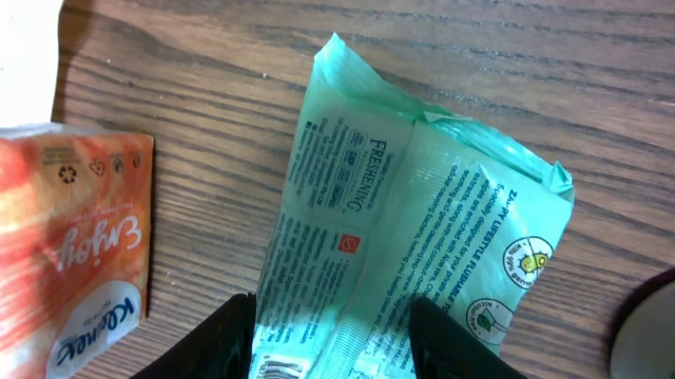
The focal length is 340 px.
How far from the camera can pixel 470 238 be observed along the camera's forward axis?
86mm

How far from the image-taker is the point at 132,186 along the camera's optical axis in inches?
4.37

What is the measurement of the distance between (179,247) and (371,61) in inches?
3.78

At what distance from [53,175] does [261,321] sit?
0.07 metres

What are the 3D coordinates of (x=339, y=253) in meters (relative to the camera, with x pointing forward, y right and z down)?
(0.095, 0.001, 0.018)

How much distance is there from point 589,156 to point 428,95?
52 mm

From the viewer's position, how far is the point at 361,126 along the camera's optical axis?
8.7 centimetres

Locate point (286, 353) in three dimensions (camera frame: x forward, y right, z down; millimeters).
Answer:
(101, -14, 49)

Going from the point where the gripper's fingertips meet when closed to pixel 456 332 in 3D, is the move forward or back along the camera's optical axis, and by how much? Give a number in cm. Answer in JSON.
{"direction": "back", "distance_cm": 2.4}

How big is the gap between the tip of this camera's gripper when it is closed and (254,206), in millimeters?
48

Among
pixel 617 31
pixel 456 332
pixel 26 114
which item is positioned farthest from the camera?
pixel 26 114

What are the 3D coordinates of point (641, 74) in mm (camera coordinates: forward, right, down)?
(97, 88, -33)

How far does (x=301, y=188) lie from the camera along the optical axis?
93 mm

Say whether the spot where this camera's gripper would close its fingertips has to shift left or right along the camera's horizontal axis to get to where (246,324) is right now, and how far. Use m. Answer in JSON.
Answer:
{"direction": "left", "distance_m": 0.023}

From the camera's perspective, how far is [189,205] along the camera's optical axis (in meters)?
0.12

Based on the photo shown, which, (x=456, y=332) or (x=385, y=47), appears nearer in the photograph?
(x=456, y=332)

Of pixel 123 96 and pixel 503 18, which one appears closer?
pixel 503 18

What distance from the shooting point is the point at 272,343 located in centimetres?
10.1

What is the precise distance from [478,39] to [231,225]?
0.333 feet

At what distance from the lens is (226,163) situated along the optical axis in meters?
0.12

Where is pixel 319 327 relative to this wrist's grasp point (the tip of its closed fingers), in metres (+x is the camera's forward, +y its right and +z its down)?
(0.004, -0.004, 0.006)

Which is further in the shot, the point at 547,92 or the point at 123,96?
the point at 123,96

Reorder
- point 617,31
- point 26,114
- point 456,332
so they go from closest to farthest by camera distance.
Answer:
point 456,332
point 617,31
point 26,114

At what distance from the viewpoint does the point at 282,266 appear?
0.320 ft

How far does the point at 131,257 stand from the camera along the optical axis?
119 millimetres

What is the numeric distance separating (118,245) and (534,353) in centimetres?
14.4

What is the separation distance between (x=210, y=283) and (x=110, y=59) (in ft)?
0.29
